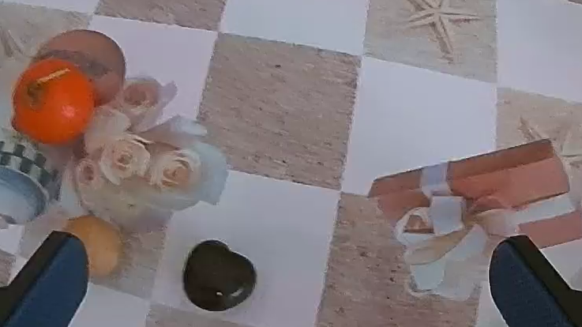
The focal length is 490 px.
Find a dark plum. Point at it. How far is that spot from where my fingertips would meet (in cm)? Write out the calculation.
Where the fingertips would meet: at (284, 219), depth: about 13.1 cm
Dark plum: at (219, 273), depth: about 16.8 cm
Forward = object depth - fingertip depth = 16.8 - 13.1 = 3.7 cm
Right of the fingertips: about -2.4 cm
Down from the fingertips: about 3.1 cm
Total distance = sqrt(forward^2 + right^2 + down^2) = sqrt(3.7^2 + (-2.4)^2 + 3.1^2) = 5.4 cm
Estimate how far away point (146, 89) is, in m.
0.215
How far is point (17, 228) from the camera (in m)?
0.190
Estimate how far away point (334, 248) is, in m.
0.188
